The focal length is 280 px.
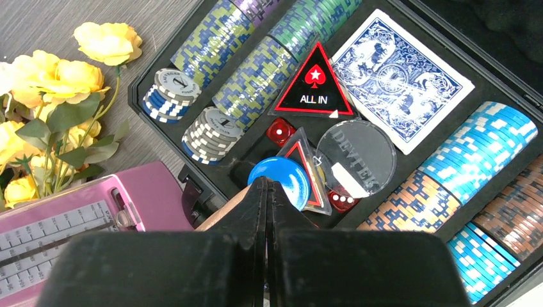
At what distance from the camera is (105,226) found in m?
0.213

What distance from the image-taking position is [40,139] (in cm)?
25.3

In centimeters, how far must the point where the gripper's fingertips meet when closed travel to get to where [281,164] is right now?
6.3

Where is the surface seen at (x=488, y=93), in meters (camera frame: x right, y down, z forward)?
(0.152, -0.043, 0.194)

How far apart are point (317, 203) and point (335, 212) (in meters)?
0.016

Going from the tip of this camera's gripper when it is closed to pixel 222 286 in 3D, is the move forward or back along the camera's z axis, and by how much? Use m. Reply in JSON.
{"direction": "back", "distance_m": 0.113}

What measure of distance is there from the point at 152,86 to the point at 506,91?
275mm

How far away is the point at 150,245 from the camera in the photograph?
0.033 meters

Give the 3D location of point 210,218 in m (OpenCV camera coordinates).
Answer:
(-0.054, 0.055, 0.237)

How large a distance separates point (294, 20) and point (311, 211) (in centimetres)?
14.6

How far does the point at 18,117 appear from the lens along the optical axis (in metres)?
0.306

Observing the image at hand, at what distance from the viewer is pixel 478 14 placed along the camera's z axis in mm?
187

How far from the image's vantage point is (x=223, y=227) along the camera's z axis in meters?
0.082

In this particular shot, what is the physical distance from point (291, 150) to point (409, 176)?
0.293 feet

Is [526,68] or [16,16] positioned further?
[16,16]

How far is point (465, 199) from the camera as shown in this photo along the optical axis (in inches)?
7.36

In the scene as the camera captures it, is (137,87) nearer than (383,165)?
No

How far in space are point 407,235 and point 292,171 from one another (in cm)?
17.5

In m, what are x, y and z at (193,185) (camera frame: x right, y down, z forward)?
(-0.071, 0.028, 0.245)

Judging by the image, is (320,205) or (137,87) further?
(137,87)

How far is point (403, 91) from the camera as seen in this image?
0.199m

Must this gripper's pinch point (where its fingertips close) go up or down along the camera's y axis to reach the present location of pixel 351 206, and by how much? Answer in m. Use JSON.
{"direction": "down", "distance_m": 0.024}

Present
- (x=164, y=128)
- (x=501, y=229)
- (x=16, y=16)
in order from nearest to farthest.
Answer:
(x=501, y=229), (x=164, y=128), (x=16, y=16)

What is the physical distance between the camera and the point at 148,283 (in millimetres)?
31

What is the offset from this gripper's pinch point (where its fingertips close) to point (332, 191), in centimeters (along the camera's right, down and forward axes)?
(4.8, 1.2, 6.3)

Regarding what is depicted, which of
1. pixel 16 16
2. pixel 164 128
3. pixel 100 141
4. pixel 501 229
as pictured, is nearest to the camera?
pixel 501 229

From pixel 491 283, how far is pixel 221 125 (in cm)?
22.3
